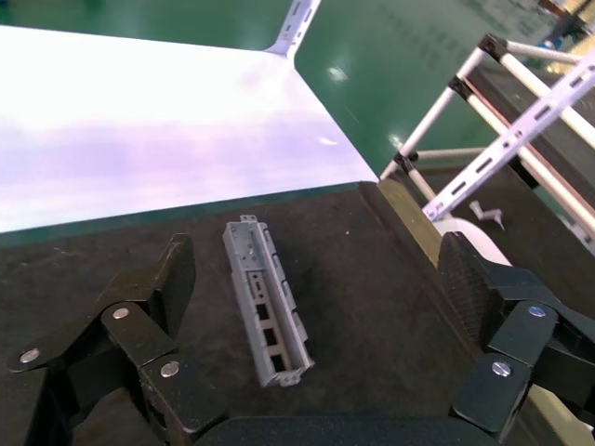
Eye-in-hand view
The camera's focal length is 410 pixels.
> Please tell me the depth of the point at (343,280) as seen from the camera. Report lengths in centimetres.
approximately 36 cm
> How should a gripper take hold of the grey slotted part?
It should close gently on the two long outer sides near the middle of the part, so that the thin walls are not bent.
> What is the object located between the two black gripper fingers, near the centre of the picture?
A grey slotted channel-shaped part
> How far is the point at (343,280) away from the point at (84,121)? Report lengths in centimetres.
approximately 39 cm
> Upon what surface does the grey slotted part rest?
The grey slotted part rests on a dark, flat work surface.
